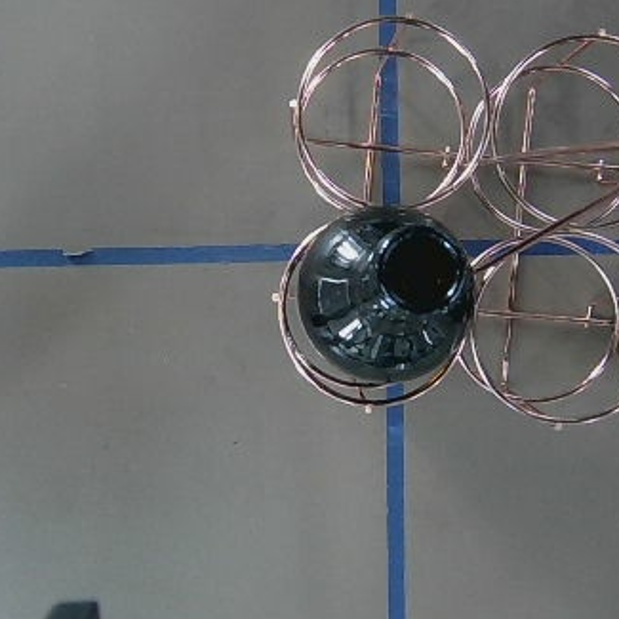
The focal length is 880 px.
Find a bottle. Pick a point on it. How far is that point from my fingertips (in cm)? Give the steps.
Where the fingertips would meet: at (365, 615), depth ≈ 16.0 cm
Bottle: at (385, 275), depth ≈ 25.2 cm
Ahead = object depth - fingertip depth = 25.2 - 16.0 = 9.2 cm
Right of the fingertips ≈ 1.2 cm
Down from the fingertips ≈ -6.3 cm
Distance = √(ahead² + right² + down²) = √(9.2² + 1.2² + (-6.3)²) = 11.2 cm
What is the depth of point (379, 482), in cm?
51.0
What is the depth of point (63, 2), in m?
0.50
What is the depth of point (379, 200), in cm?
50.6
